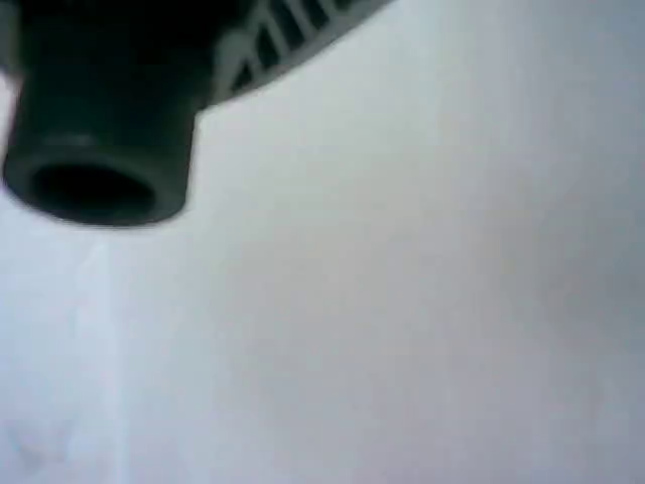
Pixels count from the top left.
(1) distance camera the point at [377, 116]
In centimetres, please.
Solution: 21.4 cm
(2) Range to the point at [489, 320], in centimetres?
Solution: 21.3 cm
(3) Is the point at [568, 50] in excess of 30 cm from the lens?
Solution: no
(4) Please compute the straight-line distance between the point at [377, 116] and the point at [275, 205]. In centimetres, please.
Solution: 6.4 cm
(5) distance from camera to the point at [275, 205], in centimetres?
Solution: 21.5 cm
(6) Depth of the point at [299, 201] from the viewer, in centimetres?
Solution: 21.5 cm
